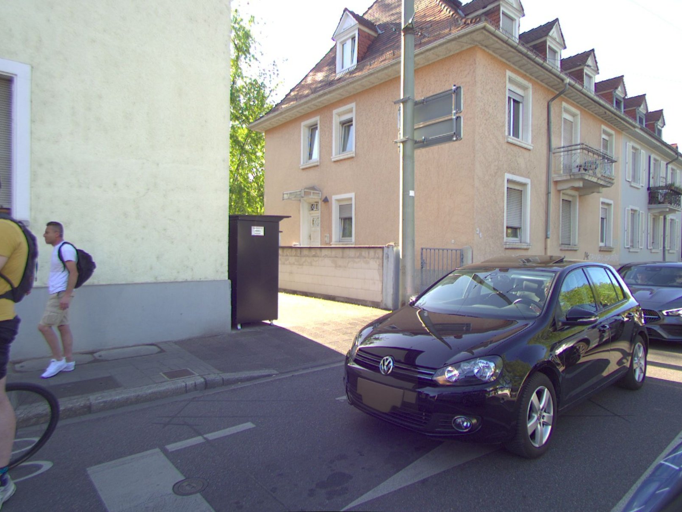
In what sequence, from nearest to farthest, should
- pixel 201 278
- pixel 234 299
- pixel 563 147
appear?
pixel 201 278, pixel 234 299, pixel 563 147

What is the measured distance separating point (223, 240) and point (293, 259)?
19.5 ft

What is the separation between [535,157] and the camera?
14.4 m

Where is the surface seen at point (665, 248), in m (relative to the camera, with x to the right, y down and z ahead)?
(19.37, -0.39, 25.64)

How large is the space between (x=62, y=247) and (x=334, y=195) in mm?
12585

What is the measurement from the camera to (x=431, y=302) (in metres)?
4.72

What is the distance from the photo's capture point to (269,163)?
20.6 m

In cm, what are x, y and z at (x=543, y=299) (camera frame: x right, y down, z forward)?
(190, 40, 402)

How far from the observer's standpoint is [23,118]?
5311mm

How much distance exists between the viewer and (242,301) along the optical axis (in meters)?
7.42

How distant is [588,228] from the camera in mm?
17660

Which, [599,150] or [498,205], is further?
[599,150]

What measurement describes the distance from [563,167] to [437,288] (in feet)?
45.2

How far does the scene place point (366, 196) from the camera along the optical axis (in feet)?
50.8

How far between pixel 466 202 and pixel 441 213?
907 millimetres

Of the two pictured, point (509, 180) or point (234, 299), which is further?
point (509, 180)

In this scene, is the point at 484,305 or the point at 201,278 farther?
the point at 201,278

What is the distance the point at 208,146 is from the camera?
695cm

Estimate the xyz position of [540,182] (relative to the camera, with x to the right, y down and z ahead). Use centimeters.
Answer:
(687, -243, 1472)

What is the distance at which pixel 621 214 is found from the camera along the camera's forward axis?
2039 centimetres

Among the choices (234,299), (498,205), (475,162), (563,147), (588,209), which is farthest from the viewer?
(588,209)

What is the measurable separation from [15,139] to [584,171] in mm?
15886

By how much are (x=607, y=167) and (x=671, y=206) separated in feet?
34.6
